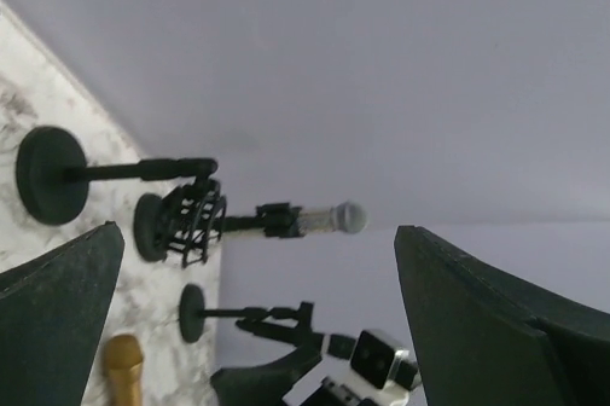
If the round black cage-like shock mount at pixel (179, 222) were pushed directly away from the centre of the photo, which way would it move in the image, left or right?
left
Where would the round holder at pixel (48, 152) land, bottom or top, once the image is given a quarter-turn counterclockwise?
bottom
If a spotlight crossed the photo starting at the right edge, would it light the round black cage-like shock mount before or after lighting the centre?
after
